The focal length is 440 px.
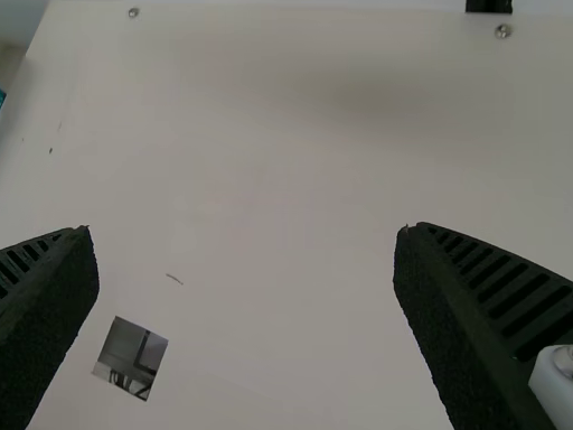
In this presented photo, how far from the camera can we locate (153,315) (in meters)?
0.430

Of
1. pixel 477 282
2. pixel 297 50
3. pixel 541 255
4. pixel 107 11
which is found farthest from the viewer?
pixel 107 11

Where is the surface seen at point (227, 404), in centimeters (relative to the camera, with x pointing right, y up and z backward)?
(-5.1, -16.5, -38.4)

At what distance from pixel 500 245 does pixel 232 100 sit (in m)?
0.298

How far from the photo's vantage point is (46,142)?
547 millimetres

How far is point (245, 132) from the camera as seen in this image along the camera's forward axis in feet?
1.496

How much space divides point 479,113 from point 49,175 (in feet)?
1.581

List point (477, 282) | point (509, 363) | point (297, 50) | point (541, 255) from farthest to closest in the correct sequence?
point (297, 50), point (541, 255), point (477, 282), point (509, 363)

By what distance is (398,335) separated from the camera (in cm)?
35.6

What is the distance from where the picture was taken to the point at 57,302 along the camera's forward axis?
3.57 inches

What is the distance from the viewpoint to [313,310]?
0.383 metres

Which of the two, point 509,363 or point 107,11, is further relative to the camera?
point 107,11

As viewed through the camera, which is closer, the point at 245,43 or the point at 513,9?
the point at 513,9

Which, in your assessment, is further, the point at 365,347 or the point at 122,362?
the point at 122,362

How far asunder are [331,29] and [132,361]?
0.390m

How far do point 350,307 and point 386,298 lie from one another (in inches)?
1.21

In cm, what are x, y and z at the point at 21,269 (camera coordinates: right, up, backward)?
(-5.6, -1.1, -9.1)

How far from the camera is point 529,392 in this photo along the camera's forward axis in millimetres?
65

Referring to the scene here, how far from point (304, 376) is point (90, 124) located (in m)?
0.389

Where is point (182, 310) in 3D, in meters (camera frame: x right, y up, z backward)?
(-0.099, -0.092, -0.421)

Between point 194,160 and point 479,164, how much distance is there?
0.278 m

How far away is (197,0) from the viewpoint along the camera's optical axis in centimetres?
52.0

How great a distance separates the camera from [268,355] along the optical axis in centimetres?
38.4
